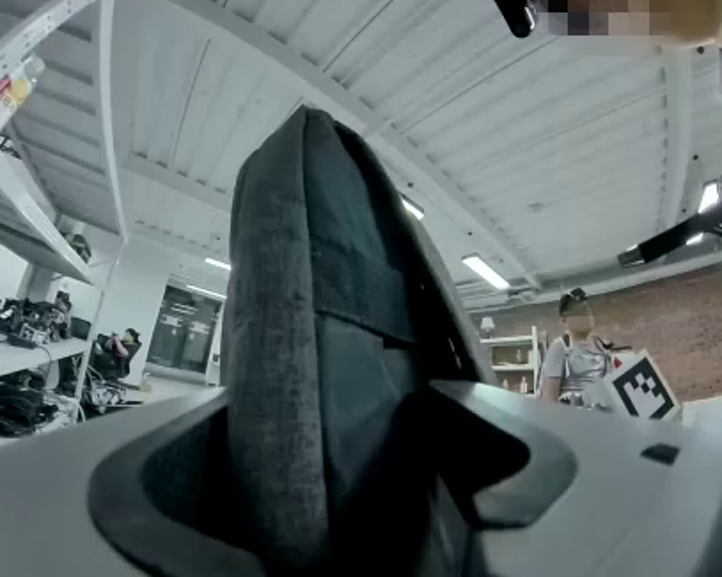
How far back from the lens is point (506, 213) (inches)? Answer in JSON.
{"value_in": 100.2}
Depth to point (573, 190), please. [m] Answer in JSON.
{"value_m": 2.051}
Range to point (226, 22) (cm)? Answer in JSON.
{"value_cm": 90.4}
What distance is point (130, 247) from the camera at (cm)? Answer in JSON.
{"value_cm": 398.0}
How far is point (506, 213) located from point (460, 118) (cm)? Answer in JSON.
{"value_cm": 132.3}
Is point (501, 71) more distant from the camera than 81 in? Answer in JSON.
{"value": false}
